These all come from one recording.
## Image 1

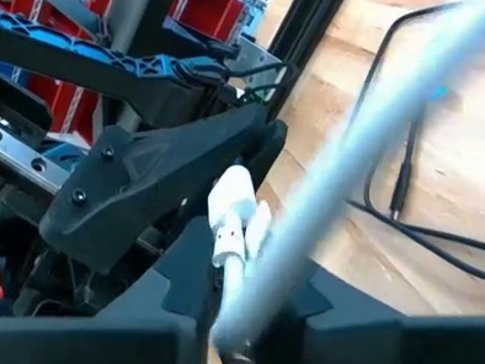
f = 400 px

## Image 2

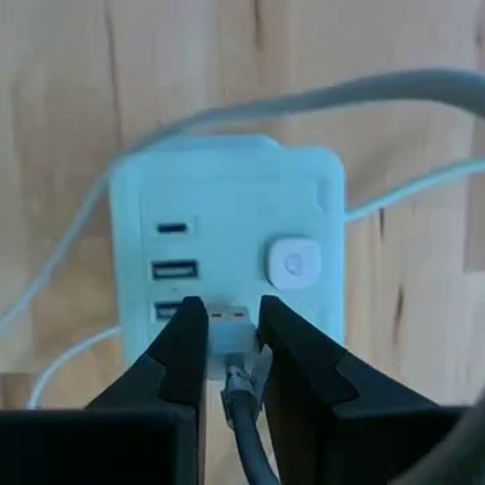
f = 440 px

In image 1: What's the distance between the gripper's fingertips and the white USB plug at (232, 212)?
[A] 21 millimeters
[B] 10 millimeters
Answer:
[B]
